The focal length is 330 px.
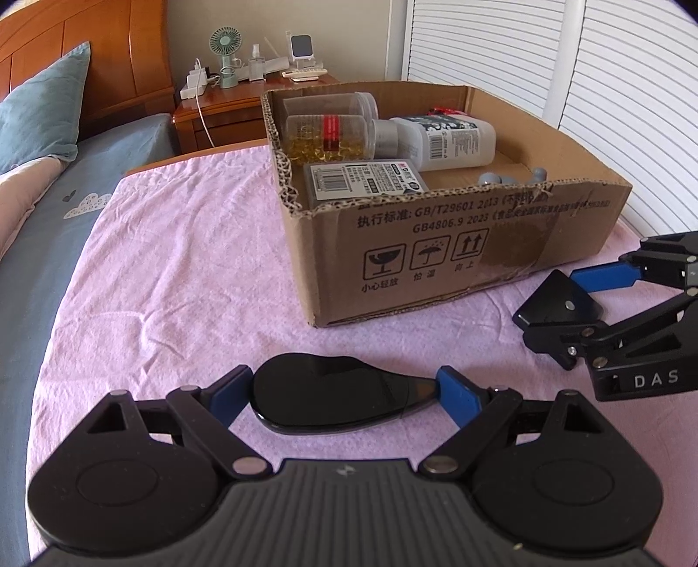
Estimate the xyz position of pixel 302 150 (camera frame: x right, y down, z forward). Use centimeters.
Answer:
(-3.5, -11.6, 24.6)

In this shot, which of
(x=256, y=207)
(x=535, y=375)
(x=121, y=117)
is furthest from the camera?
(x=121, y=117)

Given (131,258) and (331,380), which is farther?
(131,258)

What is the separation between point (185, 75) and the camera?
0.816 meters

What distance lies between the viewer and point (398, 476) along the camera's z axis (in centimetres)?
5.6

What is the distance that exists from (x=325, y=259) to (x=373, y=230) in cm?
2.4

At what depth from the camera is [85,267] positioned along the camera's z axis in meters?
0.209

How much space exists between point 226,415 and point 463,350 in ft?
0.410

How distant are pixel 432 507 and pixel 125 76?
3.740ft

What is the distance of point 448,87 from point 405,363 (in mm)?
339

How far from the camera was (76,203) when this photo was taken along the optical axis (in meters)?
0.444

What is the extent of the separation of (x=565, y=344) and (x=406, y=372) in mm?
86

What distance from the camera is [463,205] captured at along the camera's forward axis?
0.137 metres

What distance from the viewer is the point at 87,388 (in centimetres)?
14.4

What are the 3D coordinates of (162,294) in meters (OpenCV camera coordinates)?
(-0.121, 0.001, 0.191)

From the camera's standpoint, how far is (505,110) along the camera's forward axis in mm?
284

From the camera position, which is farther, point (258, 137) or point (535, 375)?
point (258, 137)

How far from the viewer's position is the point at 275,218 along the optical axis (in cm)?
24.7

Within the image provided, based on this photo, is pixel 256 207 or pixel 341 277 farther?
pixel 256 207

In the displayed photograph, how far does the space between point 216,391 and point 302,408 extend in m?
0.040

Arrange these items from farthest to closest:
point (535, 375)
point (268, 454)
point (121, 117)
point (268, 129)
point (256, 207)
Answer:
point (121, 117) → point (256, 207) → point (268, 129) → point (535, 375) → point (268, 454)

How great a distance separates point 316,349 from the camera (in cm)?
17.0

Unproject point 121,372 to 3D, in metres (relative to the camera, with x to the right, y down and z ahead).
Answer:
(-0.131, 0.047, 0.154)
